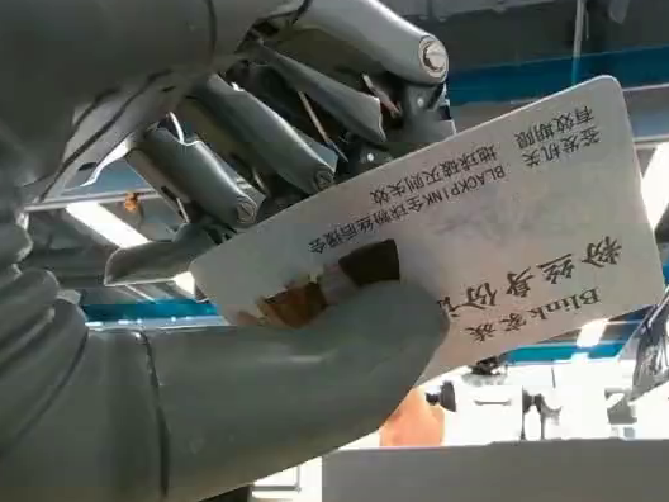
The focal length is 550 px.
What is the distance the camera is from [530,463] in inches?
14.70

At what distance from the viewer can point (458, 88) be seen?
242.2cm

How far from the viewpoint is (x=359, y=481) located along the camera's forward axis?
40.1 cm

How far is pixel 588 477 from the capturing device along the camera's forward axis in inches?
14.22

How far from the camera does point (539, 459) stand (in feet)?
1.222
